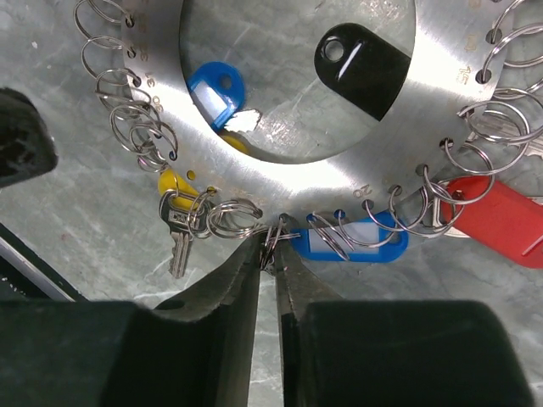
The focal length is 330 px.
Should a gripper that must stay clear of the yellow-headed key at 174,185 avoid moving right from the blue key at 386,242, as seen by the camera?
no

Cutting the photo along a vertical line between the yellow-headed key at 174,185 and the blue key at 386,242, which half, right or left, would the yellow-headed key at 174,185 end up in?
left

